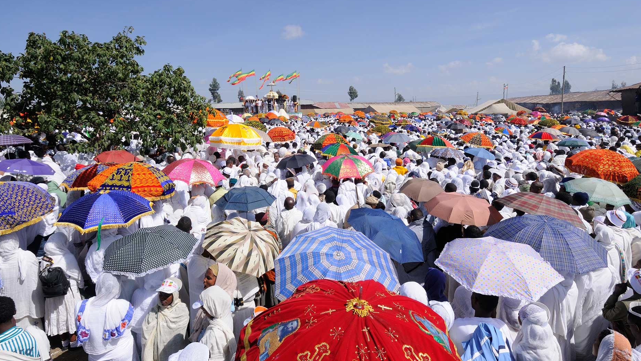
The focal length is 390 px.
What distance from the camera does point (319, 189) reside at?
7.36 meters

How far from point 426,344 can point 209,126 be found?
12924mm

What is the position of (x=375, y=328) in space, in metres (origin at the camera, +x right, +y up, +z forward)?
(0.27, -0.73, 1.91)

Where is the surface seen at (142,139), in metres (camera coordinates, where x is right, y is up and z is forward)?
(-4.26, 0.99, 9.24)

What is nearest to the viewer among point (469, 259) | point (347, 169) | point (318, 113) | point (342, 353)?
point (342, 353)

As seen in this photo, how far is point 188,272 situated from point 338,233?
1557 millimetres

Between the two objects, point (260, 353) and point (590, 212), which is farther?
point (590, 212)

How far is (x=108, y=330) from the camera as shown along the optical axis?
293cm

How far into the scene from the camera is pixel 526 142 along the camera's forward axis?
14680 mm

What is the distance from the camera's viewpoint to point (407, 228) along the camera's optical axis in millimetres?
4217

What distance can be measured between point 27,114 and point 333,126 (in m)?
19.4

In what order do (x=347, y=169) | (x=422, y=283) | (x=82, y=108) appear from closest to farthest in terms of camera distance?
(x=422, y=283) < (x=347, y=169) < (x=82, y=108)

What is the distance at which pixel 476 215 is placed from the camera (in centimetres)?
452

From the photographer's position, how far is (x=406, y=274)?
4.43 meters

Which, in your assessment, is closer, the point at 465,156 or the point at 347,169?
the point at 347,169

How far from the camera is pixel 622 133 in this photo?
19.2 m

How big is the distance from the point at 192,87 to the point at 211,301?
822cm

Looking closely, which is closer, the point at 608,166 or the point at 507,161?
the point at 608,166

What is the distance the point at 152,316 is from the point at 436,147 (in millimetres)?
8423

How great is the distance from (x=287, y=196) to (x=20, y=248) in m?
3.41

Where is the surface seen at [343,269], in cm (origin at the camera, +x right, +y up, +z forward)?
(19, -73, 317)

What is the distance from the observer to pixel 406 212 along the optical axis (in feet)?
18.2

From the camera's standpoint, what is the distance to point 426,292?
12.7 feet
